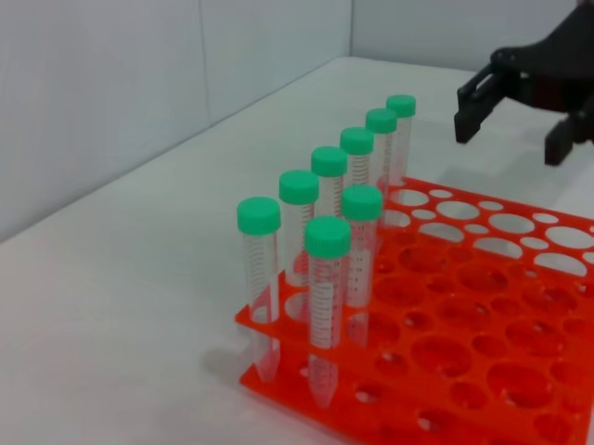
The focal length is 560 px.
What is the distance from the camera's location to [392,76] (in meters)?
0.830

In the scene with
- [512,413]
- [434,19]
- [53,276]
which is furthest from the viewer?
[434,19]

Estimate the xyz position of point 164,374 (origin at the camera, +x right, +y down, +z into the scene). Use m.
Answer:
(-0.070, 0.083, 0.317)

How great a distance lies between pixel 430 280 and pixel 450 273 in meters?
0.015

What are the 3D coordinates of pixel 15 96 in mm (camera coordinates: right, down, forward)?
(-212, -99, 439)

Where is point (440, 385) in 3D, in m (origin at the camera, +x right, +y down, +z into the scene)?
(0.064, 0.069, 0.244)

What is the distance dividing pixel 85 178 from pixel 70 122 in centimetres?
5.5

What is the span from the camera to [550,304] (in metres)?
0.305

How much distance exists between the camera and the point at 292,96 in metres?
0.748

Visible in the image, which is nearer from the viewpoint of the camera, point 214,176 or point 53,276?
point 53,276

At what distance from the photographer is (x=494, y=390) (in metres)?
0.263

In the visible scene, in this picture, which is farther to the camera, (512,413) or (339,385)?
(339,385)

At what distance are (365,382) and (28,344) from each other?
19.9cm

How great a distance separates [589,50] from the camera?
36.6 centimetres

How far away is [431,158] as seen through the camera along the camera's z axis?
0.579 m

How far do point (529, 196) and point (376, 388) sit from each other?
29.5cm

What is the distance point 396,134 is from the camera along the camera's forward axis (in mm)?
395

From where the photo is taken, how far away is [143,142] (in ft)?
1.886

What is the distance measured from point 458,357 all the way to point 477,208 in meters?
0.159

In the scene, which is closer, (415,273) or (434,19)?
(415,273)

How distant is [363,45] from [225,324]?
69.8 cm

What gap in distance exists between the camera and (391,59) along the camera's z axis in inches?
36.22

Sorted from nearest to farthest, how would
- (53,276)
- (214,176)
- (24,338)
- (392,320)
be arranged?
(392,320) → (24,338) → (53,276) → (214,176)
